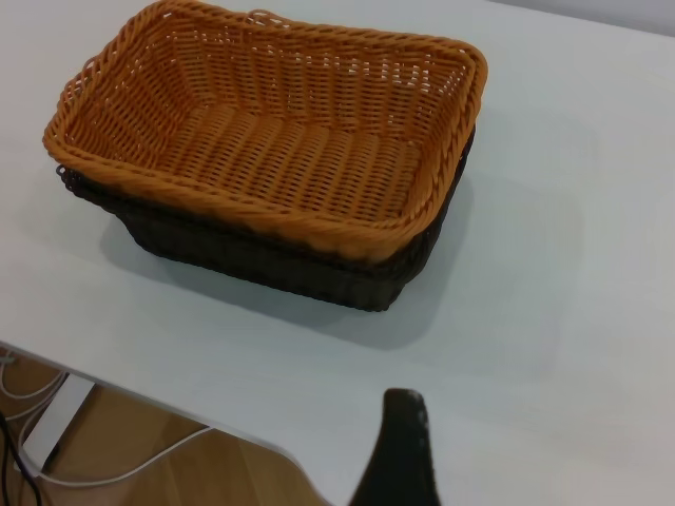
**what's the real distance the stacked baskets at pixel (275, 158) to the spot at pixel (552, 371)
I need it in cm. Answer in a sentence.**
The spot at pixel (552, 371) lies at a distance from the stacked baskets at pixel (275, 158) of about 28.7 centimetres.

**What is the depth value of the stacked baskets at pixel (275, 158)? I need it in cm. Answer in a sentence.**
The depth at the stacked baskets at pixel (275, 158) is 56.3 centimetres.

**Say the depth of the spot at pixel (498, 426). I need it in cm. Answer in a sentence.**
By my estimate, the spot at pixel (498, 426) is 47.3 centimetres from the camera.

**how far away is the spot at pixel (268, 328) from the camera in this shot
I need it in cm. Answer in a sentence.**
Relative to the camera, the spot at pixel (268, 328) sits at a depth of 52.6 centimetres.

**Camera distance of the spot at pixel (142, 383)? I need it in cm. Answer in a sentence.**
Along the camera's viewing axis, the spot at pixel (142, 383) is 50.7 centimetres out.

